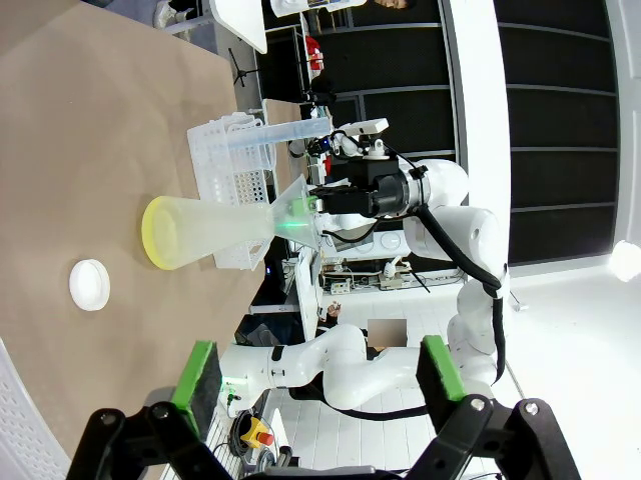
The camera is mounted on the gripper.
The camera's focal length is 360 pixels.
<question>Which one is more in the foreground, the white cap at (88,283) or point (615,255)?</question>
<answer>white cap at (88,283)</answer>
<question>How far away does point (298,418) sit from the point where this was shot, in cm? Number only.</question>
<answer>313</answer>
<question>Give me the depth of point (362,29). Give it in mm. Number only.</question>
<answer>3821</answer>
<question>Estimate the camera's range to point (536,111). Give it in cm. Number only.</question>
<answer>387</answer>
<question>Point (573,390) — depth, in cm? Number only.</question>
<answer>272</answer>
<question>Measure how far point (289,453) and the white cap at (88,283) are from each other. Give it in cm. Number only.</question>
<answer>105</answer>
